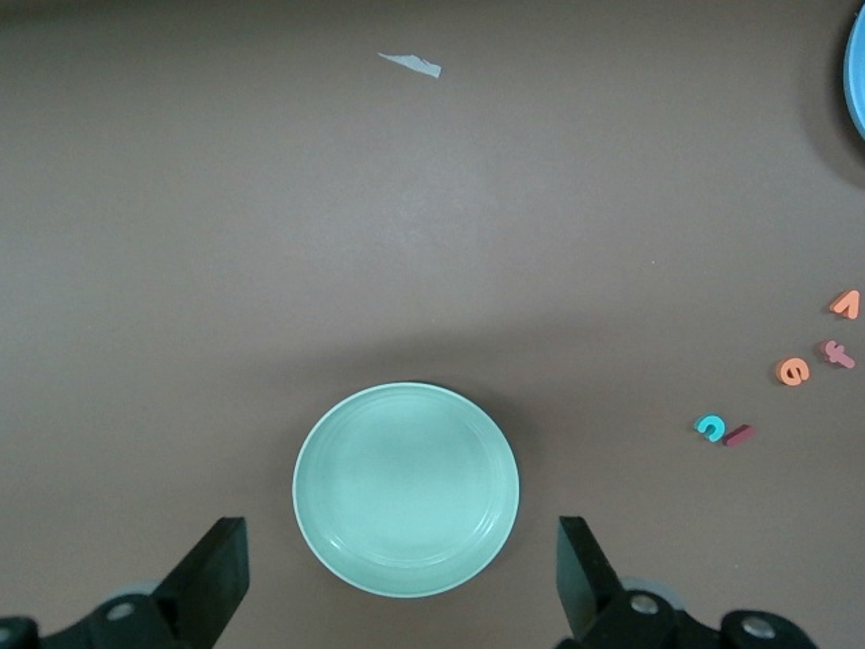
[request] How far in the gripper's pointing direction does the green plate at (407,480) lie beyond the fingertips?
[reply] Around 0.305 meters forward.
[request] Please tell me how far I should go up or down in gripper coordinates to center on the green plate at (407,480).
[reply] Go 0.102 meters down.
